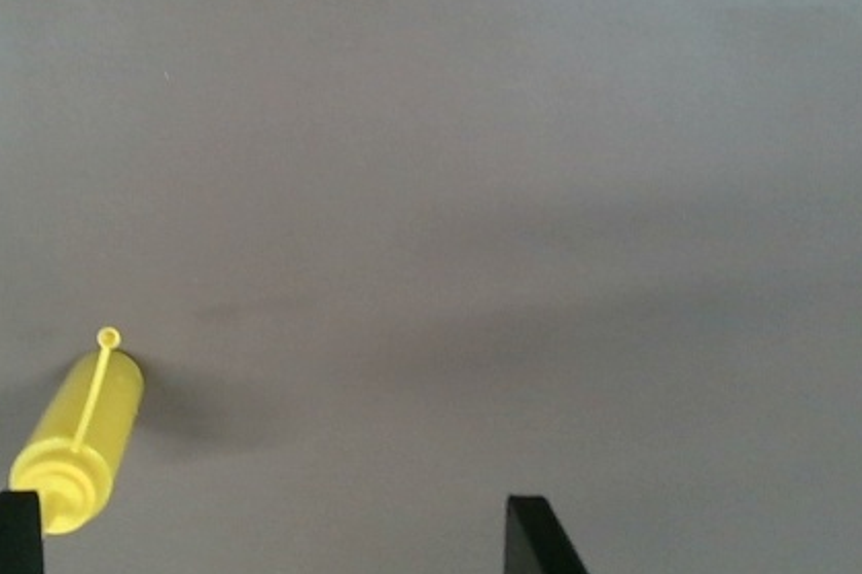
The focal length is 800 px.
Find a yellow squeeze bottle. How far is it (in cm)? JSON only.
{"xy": [70, 457], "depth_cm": 37.1}
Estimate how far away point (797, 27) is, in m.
0.53
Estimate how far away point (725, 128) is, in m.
0.53
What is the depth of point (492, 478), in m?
0.55
